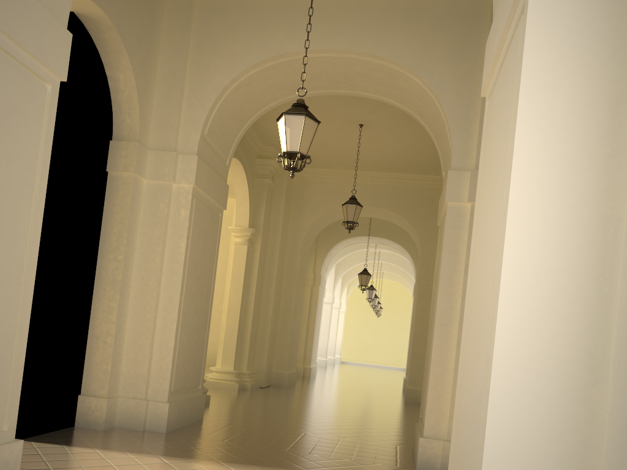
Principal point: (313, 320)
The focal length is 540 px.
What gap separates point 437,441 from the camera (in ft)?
23.0

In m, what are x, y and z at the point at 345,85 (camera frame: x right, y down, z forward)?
(0.50, -3.75, 8.57)

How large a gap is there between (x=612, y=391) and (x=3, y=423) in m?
4.43

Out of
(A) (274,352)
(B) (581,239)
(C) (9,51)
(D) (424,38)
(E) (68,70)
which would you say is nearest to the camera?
(B) (581,239)

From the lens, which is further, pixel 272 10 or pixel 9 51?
pixel 272 10

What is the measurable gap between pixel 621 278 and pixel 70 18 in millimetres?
6772

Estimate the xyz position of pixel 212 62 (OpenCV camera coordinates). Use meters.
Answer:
(-1.47, -3.75, 7.79)

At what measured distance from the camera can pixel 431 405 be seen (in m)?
7.09

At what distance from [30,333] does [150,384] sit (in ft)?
6.13

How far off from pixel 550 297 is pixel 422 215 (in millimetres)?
13488

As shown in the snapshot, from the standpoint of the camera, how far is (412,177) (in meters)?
15.6

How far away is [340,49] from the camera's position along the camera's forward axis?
24.7ft

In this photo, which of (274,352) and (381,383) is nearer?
(274,352)

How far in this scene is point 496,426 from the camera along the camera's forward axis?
2.66m

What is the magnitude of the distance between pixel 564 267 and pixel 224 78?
6.55 m

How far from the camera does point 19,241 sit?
440cm

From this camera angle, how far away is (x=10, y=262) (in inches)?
170

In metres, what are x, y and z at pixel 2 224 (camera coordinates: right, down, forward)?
(-2.43, -0.75, 4.19)

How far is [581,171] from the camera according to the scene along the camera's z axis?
266 cm

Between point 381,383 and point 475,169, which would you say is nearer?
point 475,169

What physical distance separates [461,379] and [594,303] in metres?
1.30

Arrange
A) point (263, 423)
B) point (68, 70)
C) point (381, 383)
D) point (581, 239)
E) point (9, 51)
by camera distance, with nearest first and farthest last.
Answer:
point (581, 239) < point (9, 51) < point (68, 70) < point (263, 423) < point (381, 383)

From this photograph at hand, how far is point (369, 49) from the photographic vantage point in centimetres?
744
